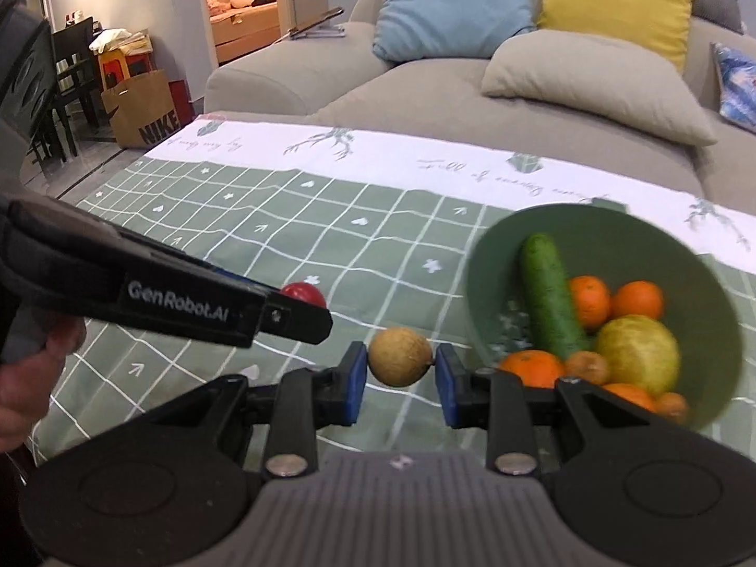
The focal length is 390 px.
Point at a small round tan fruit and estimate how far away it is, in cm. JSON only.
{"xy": [400, 356], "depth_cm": 14.1}
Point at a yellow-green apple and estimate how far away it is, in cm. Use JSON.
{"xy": [638, 351], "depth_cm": 20.2}
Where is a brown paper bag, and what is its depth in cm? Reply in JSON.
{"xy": [141, 111], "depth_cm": 152.1}
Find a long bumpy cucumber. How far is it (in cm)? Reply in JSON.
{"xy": [550, 299], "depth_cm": 24.5}
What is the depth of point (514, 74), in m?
0.629
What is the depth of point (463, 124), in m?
0.599
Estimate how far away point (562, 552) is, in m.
0.035
